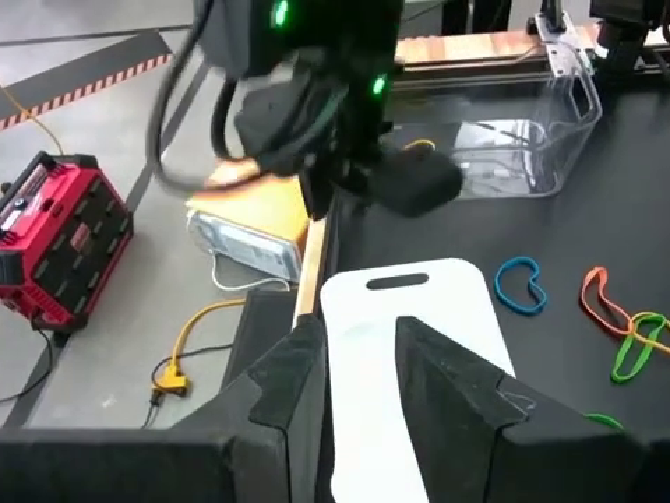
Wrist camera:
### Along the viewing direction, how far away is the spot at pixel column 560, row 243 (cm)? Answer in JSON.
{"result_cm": 49.1}

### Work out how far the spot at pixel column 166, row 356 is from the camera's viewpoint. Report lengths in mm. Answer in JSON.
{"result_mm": 1429}

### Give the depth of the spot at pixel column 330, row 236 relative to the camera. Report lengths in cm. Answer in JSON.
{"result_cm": 52.1}

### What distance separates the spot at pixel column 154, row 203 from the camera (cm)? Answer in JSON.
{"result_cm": 190.3}

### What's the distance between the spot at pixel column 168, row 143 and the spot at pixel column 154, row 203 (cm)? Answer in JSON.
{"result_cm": 42.6}

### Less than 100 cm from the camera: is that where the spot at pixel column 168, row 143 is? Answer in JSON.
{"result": false}

